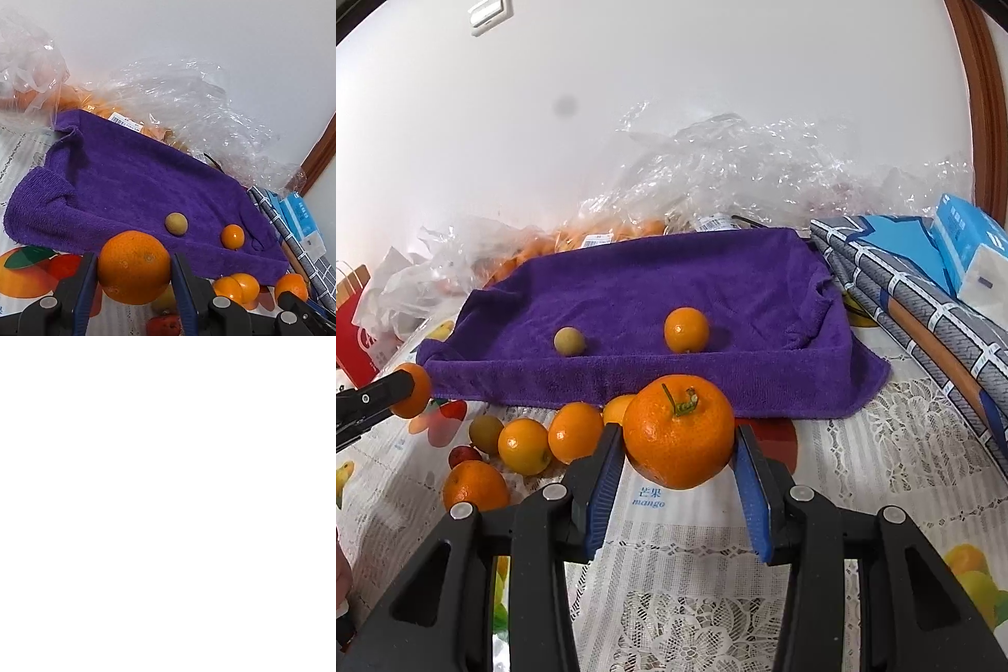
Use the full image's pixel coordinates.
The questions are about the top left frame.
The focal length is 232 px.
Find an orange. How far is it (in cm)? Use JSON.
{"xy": [134, 266], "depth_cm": 10.6}
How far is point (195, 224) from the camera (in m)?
0.291
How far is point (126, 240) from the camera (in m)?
0.115
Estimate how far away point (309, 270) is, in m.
0.300
